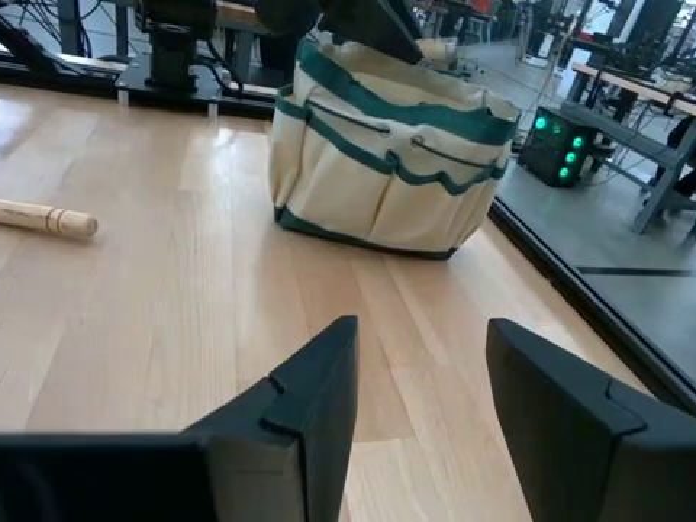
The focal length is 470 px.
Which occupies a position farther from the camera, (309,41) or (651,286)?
(651,286)

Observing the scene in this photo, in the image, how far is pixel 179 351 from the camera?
28.5 cm

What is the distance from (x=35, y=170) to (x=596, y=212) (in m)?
3.303

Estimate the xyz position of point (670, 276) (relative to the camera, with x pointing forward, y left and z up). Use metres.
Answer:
(2.458, -1.797, -0.085)

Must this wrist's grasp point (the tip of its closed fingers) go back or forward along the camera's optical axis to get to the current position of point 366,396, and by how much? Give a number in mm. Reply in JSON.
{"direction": "forward", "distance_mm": 173}

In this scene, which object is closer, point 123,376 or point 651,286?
point 123,376

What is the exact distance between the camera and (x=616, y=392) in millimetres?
65

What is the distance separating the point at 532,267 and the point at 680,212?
381.2 cm

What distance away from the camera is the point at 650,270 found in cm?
248.2

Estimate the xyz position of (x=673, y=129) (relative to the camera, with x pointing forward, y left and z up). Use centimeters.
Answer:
(275.8, -203.7, 82.2)

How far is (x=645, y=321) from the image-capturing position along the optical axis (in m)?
2.021

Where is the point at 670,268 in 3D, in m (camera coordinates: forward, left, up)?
(2.544, -1.859, -0.046)

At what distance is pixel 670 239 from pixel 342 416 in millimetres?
3536

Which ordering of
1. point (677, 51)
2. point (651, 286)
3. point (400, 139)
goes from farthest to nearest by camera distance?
1. point (677, 51)
2. point (651, 286)
3. point (400, 139)

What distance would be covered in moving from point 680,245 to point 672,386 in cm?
319.8

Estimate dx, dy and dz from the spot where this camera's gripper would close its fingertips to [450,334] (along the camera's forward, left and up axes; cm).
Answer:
(23.8, -5.9, -3.7)

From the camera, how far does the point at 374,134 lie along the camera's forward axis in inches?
13.38

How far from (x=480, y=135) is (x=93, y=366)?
0.286m

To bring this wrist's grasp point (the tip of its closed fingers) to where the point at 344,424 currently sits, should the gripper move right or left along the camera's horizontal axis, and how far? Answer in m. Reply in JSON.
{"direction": "left", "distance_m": 0.019}

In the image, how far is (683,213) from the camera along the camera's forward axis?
3.408 m

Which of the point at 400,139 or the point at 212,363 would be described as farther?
the point at 400,139

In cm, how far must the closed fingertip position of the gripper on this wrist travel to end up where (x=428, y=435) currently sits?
17.9

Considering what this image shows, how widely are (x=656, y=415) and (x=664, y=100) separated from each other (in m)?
2.946

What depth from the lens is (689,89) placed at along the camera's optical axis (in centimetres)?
254.8

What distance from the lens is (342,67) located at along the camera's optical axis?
37.2 cm

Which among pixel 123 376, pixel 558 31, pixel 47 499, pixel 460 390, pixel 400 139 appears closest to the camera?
pixel 47 499

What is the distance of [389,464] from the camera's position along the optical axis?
24.4 centimetres
